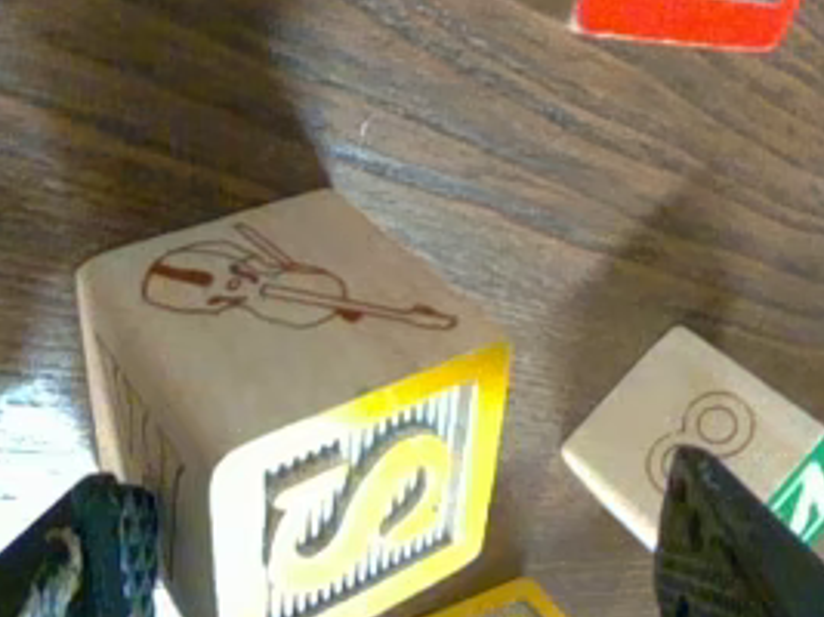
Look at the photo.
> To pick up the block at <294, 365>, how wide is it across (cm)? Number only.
3
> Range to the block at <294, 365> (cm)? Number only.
9
